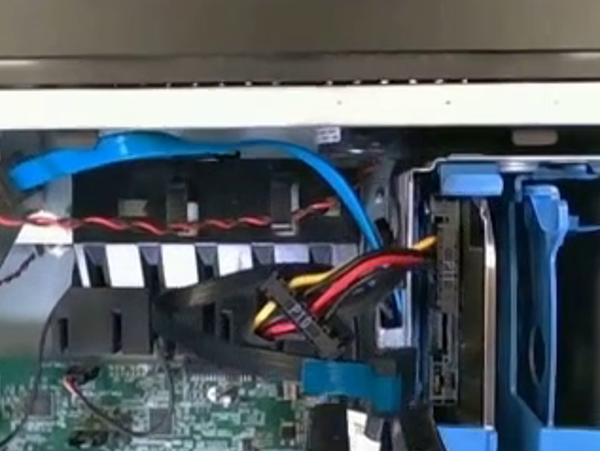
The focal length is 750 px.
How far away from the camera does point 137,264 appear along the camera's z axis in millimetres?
275

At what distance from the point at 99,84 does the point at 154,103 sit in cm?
1.6

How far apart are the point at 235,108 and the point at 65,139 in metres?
0.051

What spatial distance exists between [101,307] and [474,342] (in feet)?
0.461

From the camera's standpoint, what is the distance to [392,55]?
0.193 metres

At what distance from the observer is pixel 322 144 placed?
231 millimetres

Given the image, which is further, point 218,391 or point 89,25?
point 218,391

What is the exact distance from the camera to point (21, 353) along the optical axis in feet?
1.220

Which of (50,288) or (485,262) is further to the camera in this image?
(50,288)

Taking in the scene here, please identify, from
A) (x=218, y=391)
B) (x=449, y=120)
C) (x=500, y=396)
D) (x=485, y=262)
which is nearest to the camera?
(x=449, y=120)

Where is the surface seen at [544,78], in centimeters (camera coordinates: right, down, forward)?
(6.3, -3.8, 19.1)

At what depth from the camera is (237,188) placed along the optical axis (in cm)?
26.5

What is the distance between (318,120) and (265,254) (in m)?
0.085

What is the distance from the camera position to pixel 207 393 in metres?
0.357

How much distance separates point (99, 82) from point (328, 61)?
0.061m

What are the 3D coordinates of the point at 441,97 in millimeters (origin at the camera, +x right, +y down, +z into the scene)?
(37, -33, 193)

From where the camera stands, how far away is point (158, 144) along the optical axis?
0.683 ft

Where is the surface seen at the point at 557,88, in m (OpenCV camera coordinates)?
(0.067, -0.035, 0.190)

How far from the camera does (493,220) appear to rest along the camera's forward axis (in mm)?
249

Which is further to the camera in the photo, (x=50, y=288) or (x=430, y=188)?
(x=50, y=288)

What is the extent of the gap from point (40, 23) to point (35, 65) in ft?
0.036

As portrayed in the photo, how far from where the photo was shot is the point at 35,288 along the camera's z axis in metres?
0.370

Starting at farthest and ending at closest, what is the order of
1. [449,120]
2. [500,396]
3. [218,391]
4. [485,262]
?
1. [218,391]
2. [500,396]
3. [485,262]
4. [449,120]
